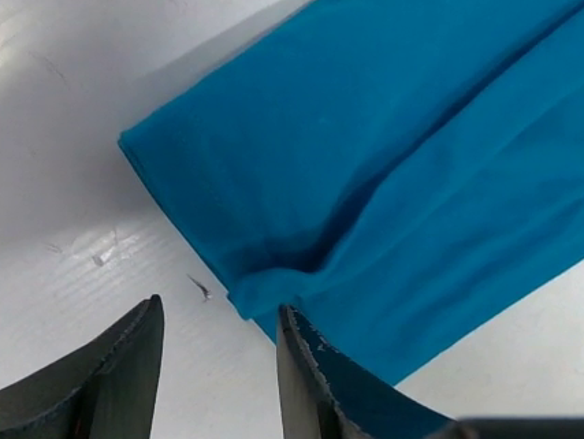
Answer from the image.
From where the camera stands, is the spot at pixel (x=252, y=192) or the spot at pixel (x=115, y=378) closer?
=> The spot at pixel (x=115, y=378)
What is the direct line distance between the spot at pixel (x=17, y=60) and the spot at pixel (x=252, y=192)?
=> 8.2 centimetres
Tell me the distance between the spot at pixel (x=409, y=163) and the spot at pixel (x=93, y=267).
=> 11.9 centimetres
Compute the depth of the spot at pixel (x=17, y=60) in camera coordinates.
=> 14.9 centimetres
Looking at this photo, would you say the spot at pixel (x=510, y=368) is nearer to the camera than the spot at pixel (x=93, y=267)? (Y/N)
=> N
Looking at this photo, what's the depth of the spot at pixel (x=409, y=163)?
=> 20.2 centimetres
How far away from the viewer does the spot at pixel (x=342, y=82) sit?
=> 17.9 centimetres
